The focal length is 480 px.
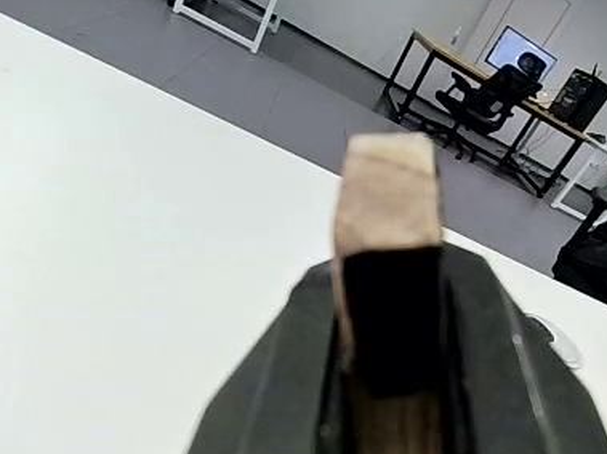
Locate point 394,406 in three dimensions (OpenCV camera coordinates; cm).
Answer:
(1.3, 2.6, 6.9)

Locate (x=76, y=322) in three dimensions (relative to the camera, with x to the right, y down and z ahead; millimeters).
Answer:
(-109, 47, 251)

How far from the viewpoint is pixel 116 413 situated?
0.712 ft

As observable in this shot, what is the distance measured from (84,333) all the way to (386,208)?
0.222 metres

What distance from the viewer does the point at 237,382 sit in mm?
68

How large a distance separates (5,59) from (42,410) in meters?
0.342

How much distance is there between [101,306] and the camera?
266 mm

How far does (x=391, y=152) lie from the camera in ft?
0.243

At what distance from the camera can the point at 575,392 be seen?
0.057m

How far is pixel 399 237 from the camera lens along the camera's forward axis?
0.202 feet

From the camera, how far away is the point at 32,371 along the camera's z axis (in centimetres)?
21.9

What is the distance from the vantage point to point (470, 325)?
6.5cm

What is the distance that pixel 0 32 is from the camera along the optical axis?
0.472 meters

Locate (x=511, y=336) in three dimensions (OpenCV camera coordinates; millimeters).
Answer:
(28, 15, 63)
